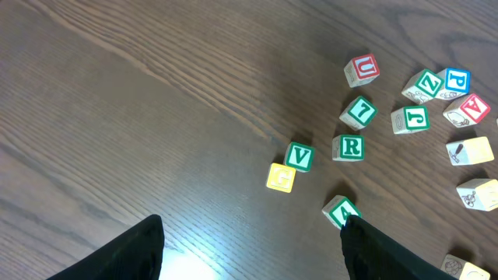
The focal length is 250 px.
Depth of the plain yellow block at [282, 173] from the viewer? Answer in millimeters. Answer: 305mm
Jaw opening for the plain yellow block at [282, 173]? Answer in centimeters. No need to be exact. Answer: 3cm
